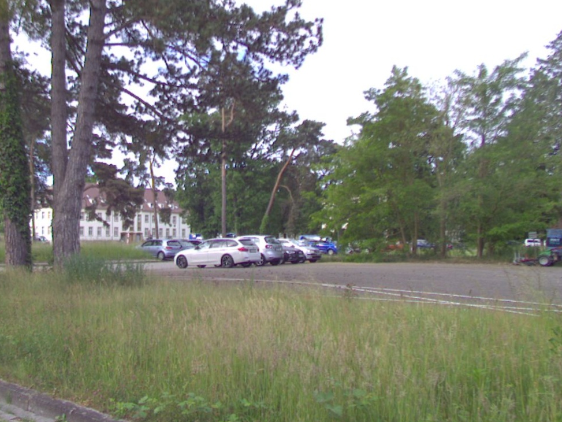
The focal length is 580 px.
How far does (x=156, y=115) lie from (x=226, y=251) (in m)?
10.7

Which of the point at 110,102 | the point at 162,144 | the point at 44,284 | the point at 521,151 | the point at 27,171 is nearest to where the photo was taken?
the point at 44,284

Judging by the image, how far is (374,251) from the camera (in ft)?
116

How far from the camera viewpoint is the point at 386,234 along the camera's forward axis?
1362 inches

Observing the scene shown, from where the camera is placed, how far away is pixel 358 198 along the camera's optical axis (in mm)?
35013

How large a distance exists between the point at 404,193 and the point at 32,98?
61.4 ft

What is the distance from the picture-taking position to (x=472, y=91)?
31.9 metres

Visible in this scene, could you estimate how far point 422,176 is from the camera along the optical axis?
110ft

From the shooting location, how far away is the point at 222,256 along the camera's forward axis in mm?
27251

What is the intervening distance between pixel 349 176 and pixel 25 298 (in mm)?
24624

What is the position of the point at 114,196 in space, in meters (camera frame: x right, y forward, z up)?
(-12.20, 41.09, 1.02)

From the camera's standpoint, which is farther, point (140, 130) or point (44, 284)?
point (140, 130)

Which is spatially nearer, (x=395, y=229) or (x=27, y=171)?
(x=27, y=171)

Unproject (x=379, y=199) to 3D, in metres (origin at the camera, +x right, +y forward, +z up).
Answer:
(4.92, 30.98, 0.56)

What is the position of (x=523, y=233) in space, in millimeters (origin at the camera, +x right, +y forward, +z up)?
(11167, 29603, -1054)

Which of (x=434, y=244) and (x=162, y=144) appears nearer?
(x=162, y=144)

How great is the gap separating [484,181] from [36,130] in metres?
20.6

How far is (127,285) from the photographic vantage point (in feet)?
40.6

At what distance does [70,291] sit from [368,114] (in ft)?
79.6

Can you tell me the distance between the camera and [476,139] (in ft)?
103

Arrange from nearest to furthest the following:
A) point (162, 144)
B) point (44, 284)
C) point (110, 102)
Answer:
1. point (44, 284)
2. point (110, 102)
3. point (162, 144)

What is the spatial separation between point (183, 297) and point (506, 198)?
85.8ft

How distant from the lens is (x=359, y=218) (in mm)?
30683
